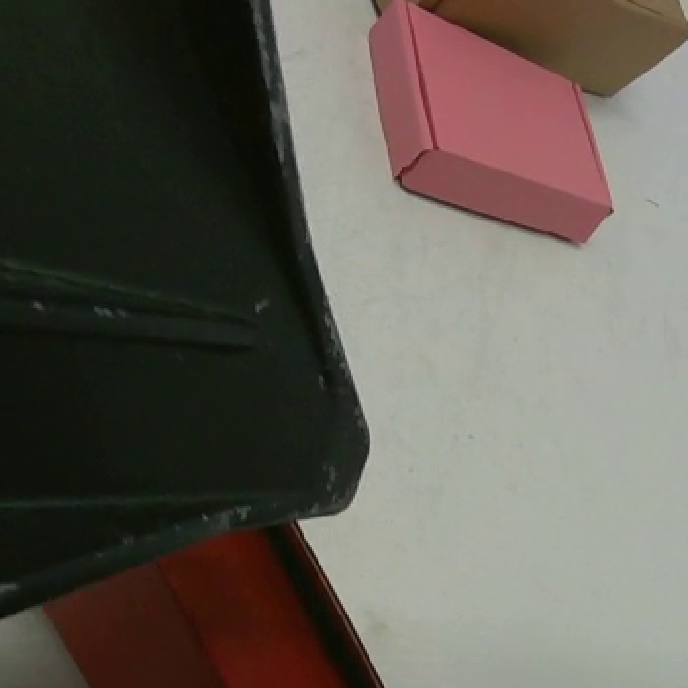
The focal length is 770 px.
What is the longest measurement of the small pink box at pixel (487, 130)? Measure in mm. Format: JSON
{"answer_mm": 121}

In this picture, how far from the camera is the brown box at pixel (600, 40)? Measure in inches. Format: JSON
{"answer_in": 14.5}

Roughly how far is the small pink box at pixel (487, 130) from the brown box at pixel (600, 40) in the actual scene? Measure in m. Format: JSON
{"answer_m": 0.095}

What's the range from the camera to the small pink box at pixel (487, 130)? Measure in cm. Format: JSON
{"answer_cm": 32.8}

